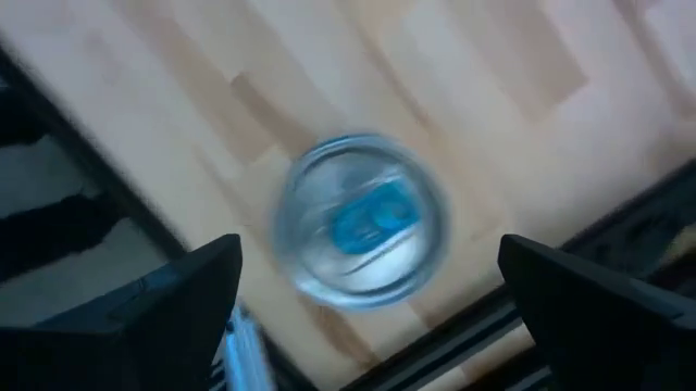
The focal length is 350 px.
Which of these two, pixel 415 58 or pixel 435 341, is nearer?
pixel 415 58

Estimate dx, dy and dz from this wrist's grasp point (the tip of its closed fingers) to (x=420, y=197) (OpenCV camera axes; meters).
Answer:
(0.040, -0.017, 0.131)

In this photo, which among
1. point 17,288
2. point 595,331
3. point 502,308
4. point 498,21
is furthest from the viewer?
point 17,288

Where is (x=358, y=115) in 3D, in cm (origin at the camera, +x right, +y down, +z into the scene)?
(0.8, -5.1, 22.9)

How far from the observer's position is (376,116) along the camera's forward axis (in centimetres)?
22.8

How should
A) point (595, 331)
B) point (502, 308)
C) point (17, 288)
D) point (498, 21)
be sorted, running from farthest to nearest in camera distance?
point (17, 288) → point (502, 308) → point (498, 21) → point (595, 331)

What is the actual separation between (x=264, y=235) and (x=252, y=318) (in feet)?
0.22

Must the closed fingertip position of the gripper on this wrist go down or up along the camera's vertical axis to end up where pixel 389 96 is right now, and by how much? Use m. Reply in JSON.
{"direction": "up", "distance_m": 0.081}

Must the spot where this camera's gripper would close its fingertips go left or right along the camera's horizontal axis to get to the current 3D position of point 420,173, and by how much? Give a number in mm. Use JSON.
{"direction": "right", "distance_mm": 39}

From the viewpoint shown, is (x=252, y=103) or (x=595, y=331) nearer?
(x=595, y=331)

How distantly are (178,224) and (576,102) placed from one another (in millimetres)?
278

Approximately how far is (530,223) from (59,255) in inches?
13.41

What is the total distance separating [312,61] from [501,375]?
256mm

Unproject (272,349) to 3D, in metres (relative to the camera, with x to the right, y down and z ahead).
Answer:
(-0.055, 0.117, 0.267)

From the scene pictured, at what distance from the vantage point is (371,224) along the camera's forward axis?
0.798 ft

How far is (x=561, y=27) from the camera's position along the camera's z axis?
0.691 feet

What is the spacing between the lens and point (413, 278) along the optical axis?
0.25m

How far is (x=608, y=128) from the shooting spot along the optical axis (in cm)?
22.3

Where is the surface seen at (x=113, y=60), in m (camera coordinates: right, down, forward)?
(-0.151, -0.088, 0.228)

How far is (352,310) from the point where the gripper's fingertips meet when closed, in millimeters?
167

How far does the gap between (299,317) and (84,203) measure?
0.573 feet

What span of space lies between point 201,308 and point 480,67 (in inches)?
8.21

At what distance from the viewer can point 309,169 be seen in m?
0.24

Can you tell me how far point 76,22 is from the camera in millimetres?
223

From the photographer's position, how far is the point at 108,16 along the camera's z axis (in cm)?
22.2

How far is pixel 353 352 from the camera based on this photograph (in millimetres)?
271

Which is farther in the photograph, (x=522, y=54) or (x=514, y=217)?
(x=514, y=217)
